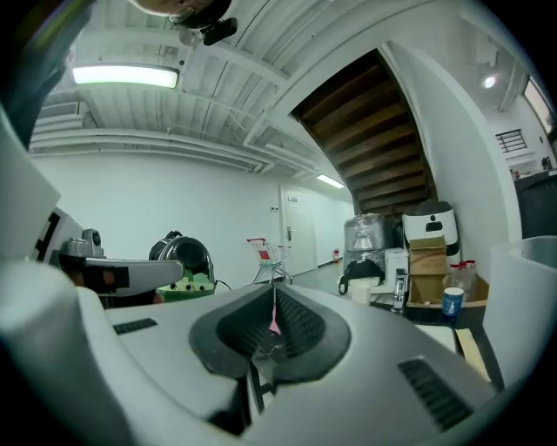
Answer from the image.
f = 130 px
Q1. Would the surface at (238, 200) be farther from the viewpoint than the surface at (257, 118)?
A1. yes

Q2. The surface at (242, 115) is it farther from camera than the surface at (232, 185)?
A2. no

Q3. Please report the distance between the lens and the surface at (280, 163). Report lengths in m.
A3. 2.46 m

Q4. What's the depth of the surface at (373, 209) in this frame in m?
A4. 2.15 m

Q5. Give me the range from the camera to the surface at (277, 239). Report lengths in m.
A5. 2.68 m

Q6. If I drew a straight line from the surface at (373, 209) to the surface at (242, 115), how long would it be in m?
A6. 2.72 m

